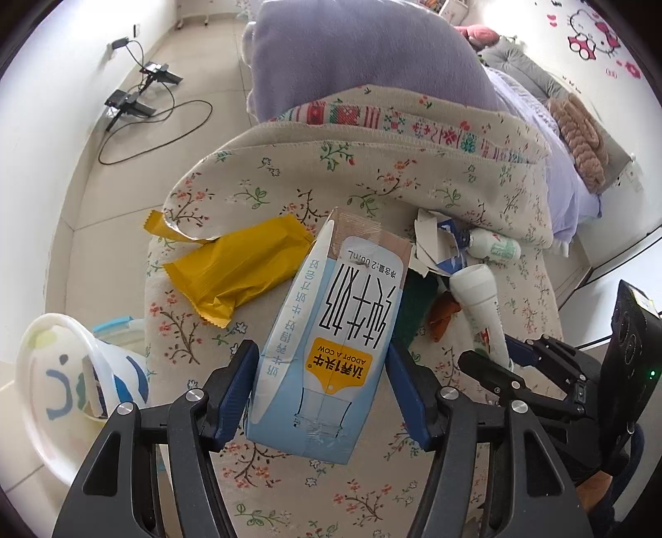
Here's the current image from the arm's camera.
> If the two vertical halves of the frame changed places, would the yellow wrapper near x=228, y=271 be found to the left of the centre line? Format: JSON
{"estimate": "no"}
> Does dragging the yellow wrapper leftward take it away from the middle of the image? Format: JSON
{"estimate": "yes"}
